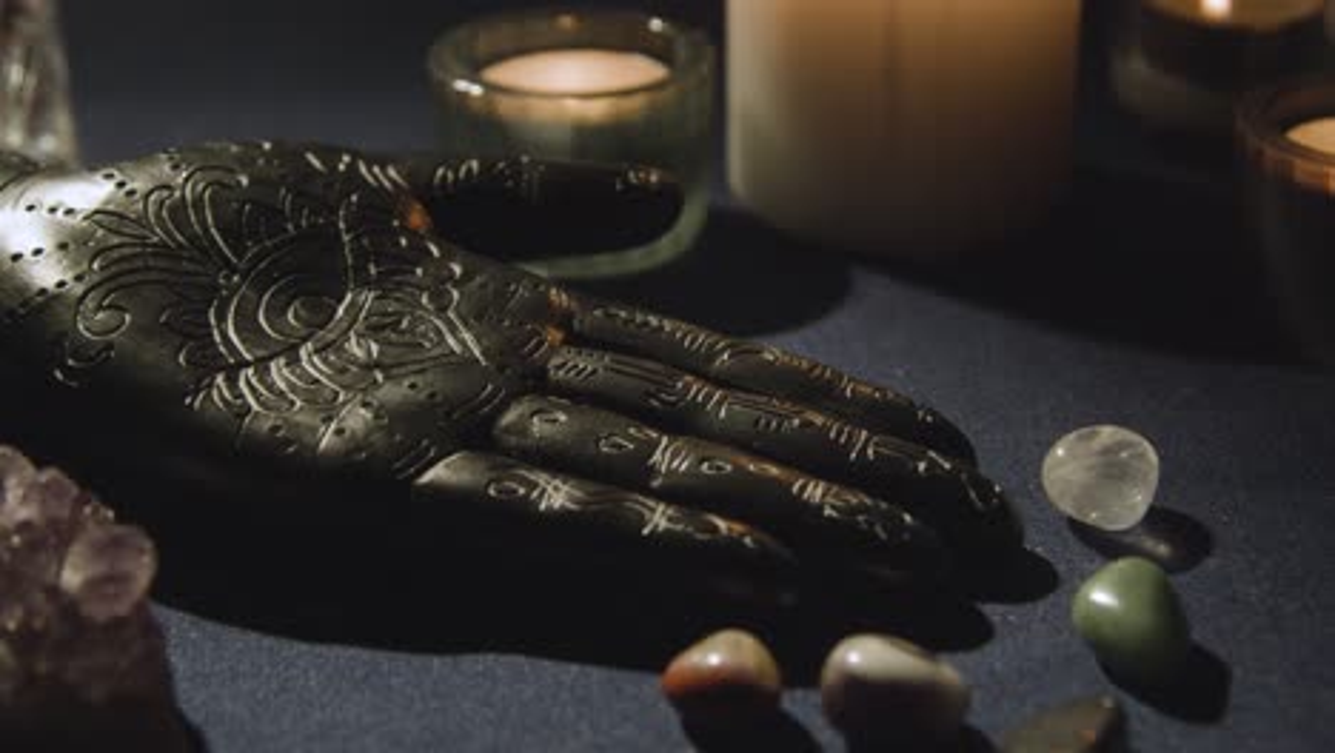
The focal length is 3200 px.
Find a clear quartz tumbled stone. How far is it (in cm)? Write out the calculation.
Position in the image: (1102, 477)
Opposite edges: (1045, 469), (1156, 483)
Size in pixels = √((1156 − 1045)² + (483 − 469)²) = 112 px
True size ≈ 2.0 cm
Distance = focal length × true size / size in pixels = 3200 × 2.0 / 112 = 57.1 cm
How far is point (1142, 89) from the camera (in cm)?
75.9
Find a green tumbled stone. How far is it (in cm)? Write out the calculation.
Position in the image: (1133, 620)
Opposite edges: (1102, 569), (1168, 677)
Size in pixels = √((1168 − 1102)² + (677 − 569)²) = 127 px
True size ≈ 2.2 cm
Distance = focal length × true size / size in pixels = 3200 × 2.2 / 127 = 55.4 cm
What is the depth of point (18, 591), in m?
0.51
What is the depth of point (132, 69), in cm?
82.3
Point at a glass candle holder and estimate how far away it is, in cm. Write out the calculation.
Position in the image: (583, 109)
Opposite edges: (437, 41), (708, 166)
Size in pixels = √((708 − 437)² + (166 − 41)²) = 298 px
True size ≈ 6.5 cm
Distance = focal length × true size / size in pixels = 3200 × 6.5 / 298 = 69.8 cm
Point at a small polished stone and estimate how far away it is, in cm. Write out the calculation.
Position in the image: (891, 691)
Opposite edges: (822, 674), (965, 711)
Size in pixels = √((965 − 822)² + (711 − 674)²) = 148 px
True size ≈ 2.4 cm
Distance = focal length × true size / size in pixels = 3200 × 2.4 / 148 = 51.9 cm
